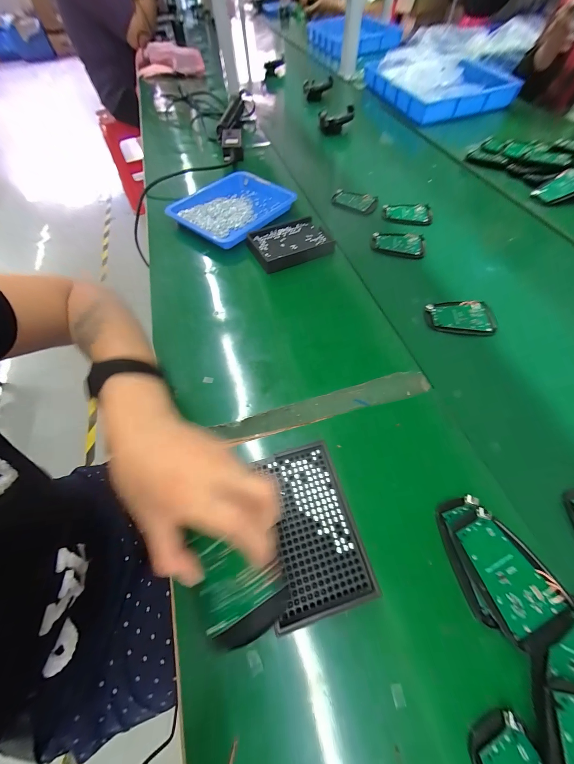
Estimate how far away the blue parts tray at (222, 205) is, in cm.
52.9
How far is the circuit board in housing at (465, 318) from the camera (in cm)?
39.7
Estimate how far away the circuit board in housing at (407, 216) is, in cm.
53.4
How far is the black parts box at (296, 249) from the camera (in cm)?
47.3
